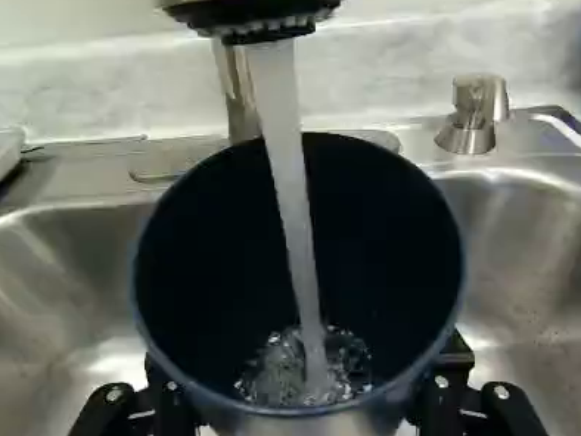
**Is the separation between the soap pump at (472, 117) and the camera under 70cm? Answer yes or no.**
yes

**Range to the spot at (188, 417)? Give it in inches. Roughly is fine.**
roughly 4in

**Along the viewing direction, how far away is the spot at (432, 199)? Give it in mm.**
roughly 105mm

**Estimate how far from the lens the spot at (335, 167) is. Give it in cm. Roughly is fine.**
roughly 13cm

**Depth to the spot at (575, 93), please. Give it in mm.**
roughly 350mm

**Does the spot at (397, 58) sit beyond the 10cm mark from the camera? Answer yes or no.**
yes

